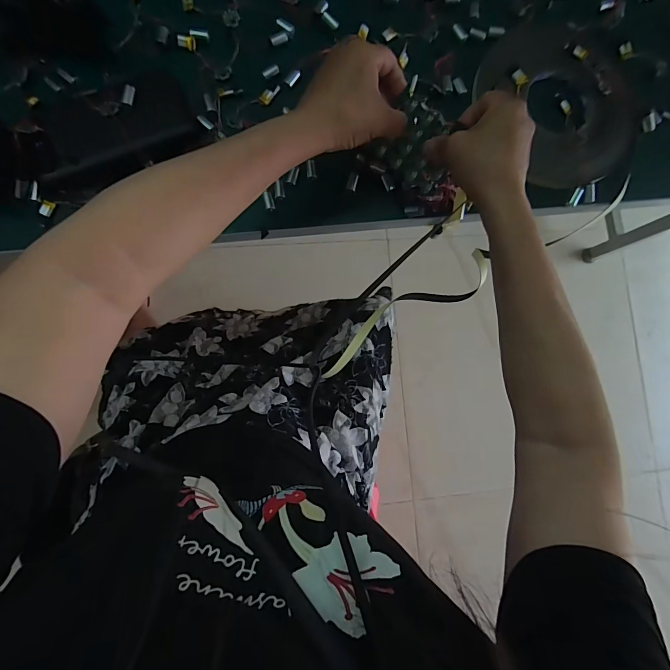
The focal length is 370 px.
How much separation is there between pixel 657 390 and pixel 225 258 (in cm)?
137.8

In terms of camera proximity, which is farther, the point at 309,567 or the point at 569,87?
the point at 569,87

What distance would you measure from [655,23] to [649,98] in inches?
4.05

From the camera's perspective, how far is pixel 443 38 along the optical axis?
0.416 meters

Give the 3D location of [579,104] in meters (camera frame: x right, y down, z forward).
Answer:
(0.280, -0.263, 0.425)

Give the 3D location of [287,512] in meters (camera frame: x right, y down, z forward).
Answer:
(-0.033, 0.121, 0.253)

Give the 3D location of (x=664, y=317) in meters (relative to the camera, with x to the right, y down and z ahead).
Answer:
(1.044, -0.055, 1.179)

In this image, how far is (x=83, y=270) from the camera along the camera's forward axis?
8.06 inches

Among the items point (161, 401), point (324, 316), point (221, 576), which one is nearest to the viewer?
point (221, 576)

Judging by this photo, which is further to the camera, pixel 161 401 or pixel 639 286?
pixel 639 286

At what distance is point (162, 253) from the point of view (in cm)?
23.8

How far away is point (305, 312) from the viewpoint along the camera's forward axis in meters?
0.741

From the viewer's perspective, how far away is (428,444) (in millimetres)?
1069

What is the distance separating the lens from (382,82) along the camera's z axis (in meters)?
0.318

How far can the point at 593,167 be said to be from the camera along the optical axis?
0.405 meters

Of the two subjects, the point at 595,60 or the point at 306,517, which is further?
the point at 595,60

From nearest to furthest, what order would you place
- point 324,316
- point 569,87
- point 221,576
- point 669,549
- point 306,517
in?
1. point 221,576
2. point 306,517
3. point 569,87
4. point 324,316
5. point 669,549

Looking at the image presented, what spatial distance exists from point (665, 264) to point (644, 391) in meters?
0.402

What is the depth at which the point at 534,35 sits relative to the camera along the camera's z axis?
0.428 m

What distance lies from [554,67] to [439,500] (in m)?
0.979

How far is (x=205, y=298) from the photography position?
1.097 m

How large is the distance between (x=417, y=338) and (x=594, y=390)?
0.812 m

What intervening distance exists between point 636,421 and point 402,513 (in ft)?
2.604
